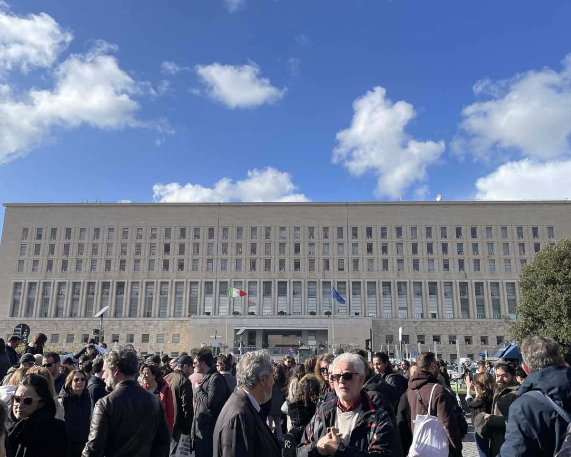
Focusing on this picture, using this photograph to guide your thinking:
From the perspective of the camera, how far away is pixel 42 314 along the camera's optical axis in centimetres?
6034

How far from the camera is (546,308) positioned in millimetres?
32656

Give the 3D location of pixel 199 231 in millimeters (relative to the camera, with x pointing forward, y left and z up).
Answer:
(62312, 11381, -378)

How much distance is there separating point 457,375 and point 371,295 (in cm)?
3440

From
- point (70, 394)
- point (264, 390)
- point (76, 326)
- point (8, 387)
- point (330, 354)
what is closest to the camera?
point (264, 390)

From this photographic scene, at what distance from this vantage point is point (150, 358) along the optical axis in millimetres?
10031

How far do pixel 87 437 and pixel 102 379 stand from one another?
3.30ft

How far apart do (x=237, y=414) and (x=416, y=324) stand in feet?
190

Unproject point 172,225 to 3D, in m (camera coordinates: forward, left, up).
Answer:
(62.44, 14.94, 0.38)

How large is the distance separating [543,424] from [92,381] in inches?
218

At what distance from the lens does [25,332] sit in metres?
15.6

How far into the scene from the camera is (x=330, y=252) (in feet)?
201

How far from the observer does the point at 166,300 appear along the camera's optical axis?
198 ft

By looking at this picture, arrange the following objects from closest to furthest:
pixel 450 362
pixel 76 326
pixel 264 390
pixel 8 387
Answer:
1. pixel 264 390
2. pixel 8 387
3. pixel 450 362
4. pixel 76 326

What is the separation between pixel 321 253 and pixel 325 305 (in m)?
6.70

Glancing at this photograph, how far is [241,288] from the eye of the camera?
197 ft

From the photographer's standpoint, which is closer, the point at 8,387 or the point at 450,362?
the point at 8,387

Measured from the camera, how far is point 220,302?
59812 mm

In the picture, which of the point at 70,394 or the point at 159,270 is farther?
the point at 159,270

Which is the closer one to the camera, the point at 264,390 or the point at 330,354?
the point at 264,390

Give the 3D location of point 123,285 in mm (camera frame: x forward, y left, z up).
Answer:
(61344, 21197, -7448)

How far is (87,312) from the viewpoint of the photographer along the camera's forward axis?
60156 millimetres

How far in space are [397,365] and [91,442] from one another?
51.0ft
